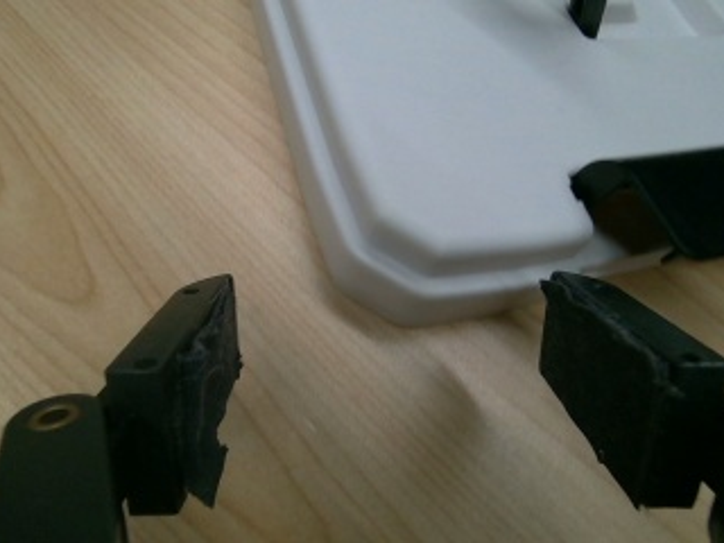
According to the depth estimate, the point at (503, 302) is 4.9 inches from the camera.
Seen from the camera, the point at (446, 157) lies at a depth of 4.5 inches.
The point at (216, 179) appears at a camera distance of 5.2 inches.
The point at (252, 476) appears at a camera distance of 4.1 inches.
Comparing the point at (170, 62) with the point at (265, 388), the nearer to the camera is the point at (265, 388).
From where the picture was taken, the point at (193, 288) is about 3.4 inches away.
